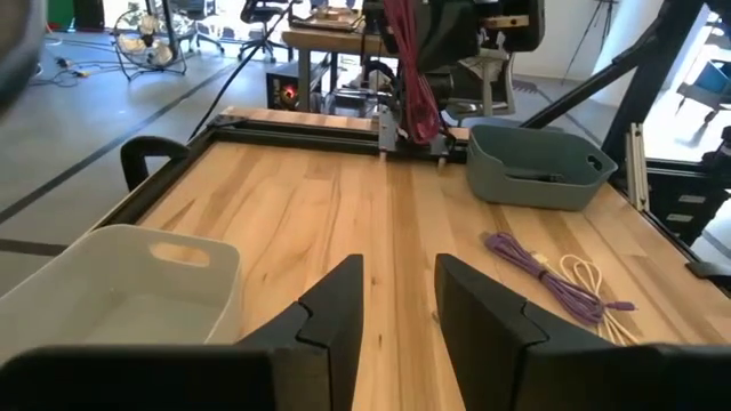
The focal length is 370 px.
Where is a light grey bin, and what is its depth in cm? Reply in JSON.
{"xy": [516, 155], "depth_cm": 64.9}
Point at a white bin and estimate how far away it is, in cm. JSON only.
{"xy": [110, 296], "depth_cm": 34.0}
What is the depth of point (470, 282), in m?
0.085
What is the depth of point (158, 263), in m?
0.339
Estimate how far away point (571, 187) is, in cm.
54.3
